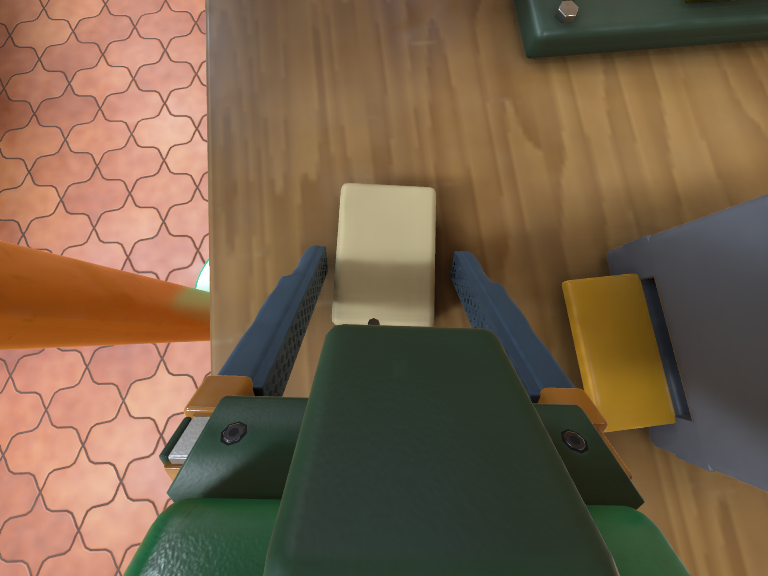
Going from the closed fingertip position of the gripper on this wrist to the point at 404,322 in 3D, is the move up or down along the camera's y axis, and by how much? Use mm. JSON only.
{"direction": "down", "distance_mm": 34}

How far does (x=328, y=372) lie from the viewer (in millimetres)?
41

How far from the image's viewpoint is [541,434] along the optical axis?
0.03 meters

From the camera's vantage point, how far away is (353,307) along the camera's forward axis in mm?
145

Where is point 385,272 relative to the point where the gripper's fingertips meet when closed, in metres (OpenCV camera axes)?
(-0.003, 0.008, -0.019)

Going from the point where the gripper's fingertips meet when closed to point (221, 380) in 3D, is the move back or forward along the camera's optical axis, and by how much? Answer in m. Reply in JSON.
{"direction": "back", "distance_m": 0.093}

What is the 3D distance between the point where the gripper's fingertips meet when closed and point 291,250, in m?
0.06

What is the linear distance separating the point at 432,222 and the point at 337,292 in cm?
6.4

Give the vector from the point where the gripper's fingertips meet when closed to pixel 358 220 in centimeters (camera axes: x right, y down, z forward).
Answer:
(-1.7, -2.1, -1.5)

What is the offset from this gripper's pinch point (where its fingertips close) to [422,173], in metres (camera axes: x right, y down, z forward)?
(0.022, -0.062, 0.023)

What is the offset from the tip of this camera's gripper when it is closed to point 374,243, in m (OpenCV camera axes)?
(-0.009, -0.008, -0.017)

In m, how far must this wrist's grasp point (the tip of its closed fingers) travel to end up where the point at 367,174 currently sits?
0.07

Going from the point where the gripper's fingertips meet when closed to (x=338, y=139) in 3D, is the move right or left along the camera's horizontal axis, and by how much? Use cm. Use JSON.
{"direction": "left", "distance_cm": 3.5}

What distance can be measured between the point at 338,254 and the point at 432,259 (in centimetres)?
5.0

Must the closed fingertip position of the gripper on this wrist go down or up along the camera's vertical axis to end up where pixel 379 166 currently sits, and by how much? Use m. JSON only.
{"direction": "up", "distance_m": 0.066}

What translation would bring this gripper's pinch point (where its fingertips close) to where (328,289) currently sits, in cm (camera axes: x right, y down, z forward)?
(-3.8, 1.7, 0.9)

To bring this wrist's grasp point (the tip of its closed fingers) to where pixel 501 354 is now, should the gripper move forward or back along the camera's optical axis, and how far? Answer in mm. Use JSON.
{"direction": "back", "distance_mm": 122}

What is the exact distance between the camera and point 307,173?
0.19 metres

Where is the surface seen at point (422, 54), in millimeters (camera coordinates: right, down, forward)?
(28, -170, 206)

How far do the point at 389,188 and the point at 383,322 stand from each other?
74 mm
